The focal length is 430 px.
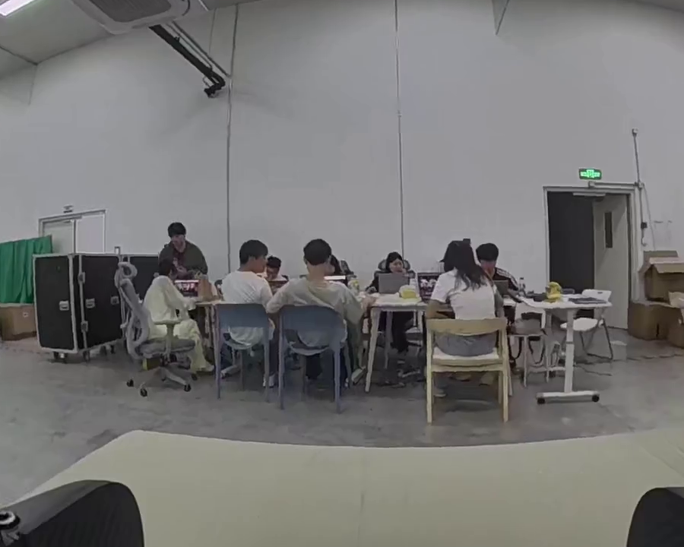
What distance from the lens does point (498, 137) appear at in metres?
5.758

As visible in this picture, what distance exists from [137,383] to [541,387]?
12.362 ft

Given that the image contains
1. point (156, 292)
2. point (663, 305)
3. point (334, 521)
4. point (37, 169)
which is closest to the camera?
point (334, 521)

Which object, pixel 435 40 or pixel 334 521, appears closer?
pixel 334 521

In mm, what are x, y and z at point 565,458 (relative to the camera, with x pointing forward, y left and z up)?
(1064, -638, -541)

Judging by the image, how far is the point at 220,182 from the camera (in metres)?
6.398

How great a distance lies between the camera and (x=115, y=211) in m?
6.714

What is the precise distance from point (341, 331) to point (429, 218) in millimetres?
3269

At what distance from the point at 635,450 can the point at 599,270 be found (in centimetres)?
636.7

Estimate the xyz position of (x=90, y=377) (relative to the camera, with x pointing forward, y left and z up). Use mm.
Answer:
(4042, 2690, -1078)

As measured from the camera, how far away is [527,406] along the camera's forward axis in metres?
2.908

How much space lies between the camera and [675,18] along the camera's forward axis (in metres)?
5.129

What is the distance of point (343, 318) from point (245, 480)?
6.795 ft

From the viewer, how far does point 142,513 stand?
87.5 cm

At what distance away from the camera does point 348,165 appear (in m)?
6.085

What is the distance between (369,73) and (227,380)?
15.446 feet

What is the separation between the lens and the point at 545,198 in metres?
5.686

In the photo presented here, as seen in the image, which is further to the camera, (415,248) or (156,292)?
(415,248)

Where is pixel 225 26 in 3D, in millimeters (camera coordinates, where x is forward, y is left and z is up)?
(6360, 2031, 4091)

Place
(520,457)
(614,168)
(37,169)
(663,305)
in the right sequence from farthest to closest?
(37,169), (614,168), (663,305), (520,457)

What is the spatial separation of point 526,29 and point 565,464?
6.703 metres

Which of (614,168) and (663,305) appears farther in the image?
(614,168)

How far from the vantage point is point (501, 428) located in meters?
2.521
